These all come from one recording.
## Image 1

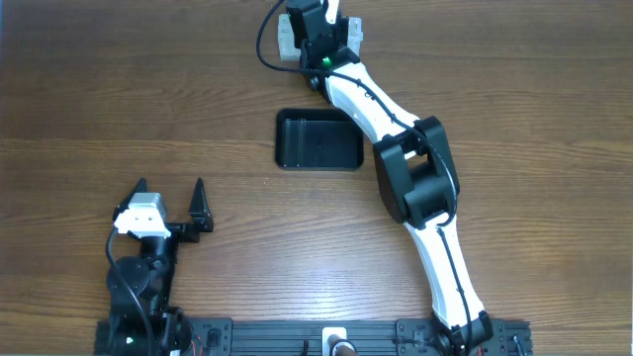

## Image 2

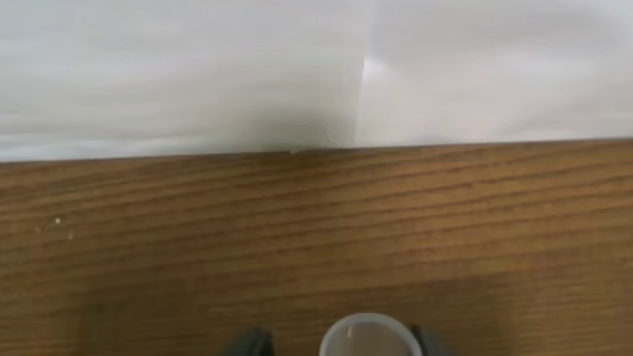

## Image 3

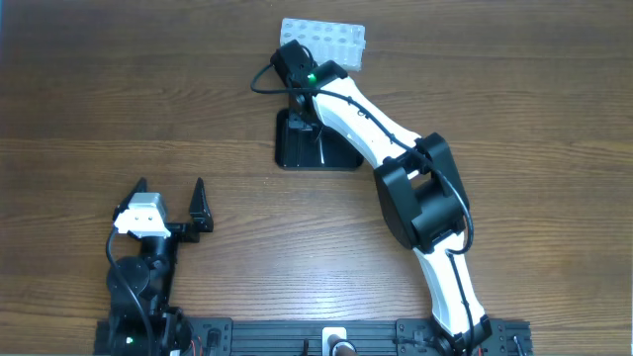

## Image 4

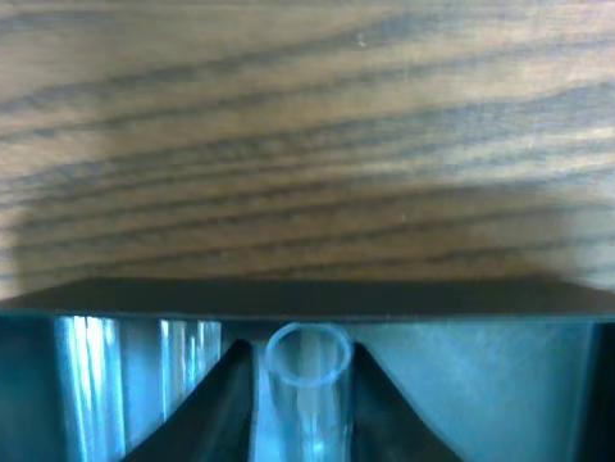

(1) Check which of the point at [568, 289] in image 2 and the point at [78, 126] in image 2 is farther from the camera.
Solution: Looks like the point at [78, 126] in image 2.
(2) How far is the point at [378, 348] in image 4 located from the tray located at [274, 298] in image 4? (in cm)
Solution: The distance is about 4.5 cm.
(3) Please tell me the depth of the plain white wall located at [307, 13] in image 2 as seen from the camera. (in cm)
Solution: Around 20.6 cm.
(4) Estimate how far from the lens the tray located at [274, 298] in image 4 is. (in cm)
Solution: I'd estimate 10.2 cm.
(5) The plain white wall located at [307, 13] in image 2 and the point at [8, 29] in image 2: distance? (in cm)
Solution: Roughly 12.1 cm in a straight line.
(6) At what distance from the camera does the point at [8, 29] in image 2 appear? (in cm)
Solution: Roughly 21.0 cm from the viewpoint.
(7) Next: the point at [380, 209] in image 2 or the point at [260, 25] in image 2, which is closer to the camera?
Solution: The point at [260, 25] in image 2 is the nearer one.
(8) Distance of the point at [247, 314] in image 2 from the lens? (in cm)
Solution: Roughly 21.8 cm from the viewpoint.
